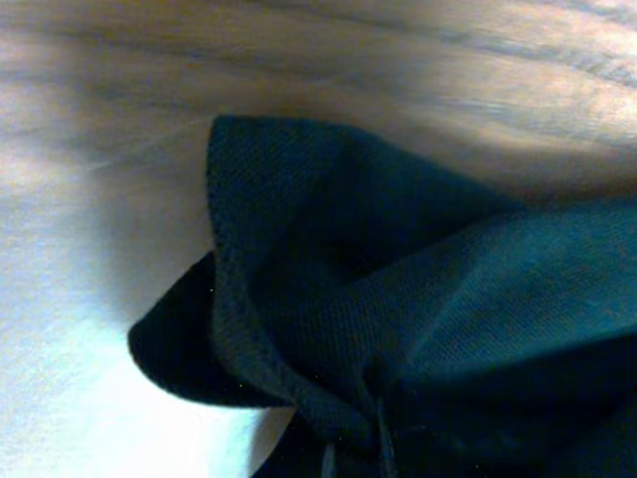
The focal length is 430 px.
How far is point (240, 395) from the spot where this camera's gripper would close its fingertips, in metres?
0.025

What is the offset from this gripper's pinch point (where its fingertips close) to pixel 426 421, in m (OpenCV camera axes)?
(0.020, 0.014, 0.014)

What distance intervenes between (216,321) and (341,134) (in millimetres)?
48

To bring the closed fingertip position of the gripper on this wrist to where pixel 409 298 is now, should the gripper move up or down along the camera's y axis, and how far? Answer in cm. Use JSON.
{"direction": "up", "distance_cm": 2.0}

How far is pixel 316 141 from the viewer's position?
93 millimetres

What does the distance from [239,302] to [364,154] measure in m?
0.041

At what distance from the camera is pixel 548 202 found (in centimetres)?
10.6

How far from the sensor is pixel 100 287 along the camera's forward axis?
103mm

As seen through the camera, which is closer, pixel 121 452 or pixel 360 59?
pixel 360 59

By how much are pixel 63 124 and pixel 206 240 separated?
3.7cm

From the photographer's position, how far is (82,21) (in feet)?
0.285

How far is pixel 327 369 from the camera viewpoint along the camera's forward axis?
9.3cm

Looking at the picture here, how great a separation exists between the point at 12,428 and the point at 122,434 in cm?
2.5

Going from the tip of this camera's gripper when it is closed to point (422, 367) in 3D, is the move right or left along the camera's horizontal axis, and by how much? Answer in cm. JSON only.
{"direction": "right", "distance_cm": 1.8}

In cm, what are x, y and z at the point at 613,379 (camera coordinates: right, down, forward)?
(8.5, 4.0, 11.5)

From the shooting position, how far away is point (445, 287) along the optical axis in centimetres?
9.8

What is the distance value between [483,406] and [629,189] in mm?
70

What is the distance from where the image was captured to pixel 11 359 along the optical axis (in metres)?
0.106

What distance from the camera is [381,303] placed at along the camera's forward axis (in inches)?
3.81

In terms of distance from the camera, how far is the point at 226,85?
92mm

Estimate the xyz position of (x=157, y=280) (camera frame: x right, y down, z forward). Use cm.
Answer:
(-3.7, 1.0, 10.4)

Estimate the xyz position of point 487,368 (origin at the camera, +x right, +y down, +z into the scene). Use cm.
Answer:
(4.4, 3.4, 10.8)

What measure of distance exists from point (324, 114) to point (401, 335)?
0.052 metres

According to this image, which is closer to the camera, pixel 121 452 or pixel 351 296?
pixel 351 296
